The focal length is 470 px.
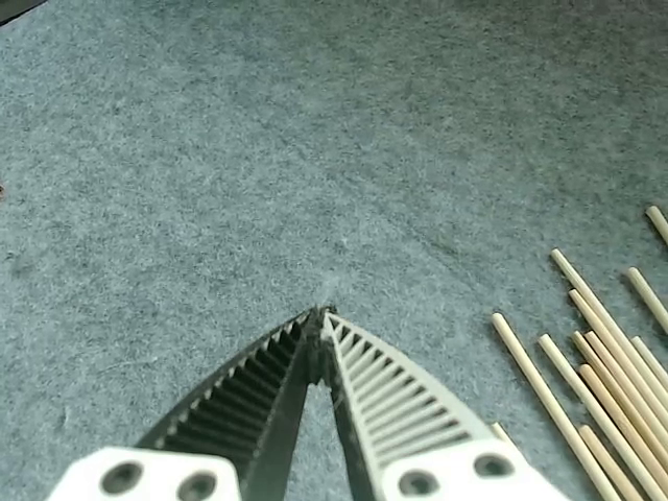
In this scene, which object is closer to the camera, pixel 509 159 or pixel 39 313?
pixel 39 313

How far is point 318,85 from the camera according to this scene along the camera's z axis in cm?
31.2

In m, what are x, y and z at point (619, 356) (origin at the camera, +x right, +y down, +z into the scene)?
(0.134, 0.049, 0.222)

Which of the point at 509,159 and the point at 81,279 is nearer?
the point at 81,279

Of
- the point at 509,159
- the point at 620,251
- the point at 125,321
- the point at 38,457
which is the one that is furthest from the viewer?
the point at 509,159

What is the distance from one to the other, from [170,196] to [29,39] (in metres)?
0.179

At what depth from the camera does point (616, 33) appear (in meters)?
0.340

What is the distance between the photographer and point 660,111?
304mm

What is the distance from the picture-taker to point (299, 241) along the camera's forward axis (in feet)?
0.837

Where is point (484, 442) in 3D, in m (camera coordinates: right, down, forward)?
(0.025, 0.032, 0.080)

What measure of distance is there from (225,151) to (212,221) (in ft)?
0.163

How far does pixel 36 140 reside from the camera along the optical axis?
11.23 inches

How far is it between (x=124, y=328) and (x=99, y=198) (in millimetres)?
81

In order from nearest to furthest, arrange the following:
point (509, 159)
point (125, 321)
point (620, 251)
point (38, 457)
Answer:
point (38, 457), point (125, 321), point (620, 251), point (509, 159)

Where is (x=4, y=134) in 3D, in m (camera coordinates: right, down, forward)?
(-0.201, -0.071, 0.288)

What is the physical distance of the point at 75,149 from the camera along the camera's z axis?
11.12 inches

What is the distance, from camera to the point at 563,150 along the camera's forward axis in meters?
0.288

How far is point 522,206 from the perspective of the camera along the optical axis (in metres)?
0.268

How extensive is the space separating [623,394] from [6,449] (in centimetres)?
27.4

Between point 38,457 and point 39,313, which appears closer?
point 38,457

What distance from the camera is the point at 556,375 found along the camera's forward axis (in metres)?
0.222

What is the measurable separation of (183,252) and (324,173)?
0.299 feet

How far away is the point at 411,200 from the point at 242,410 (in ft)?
0.640
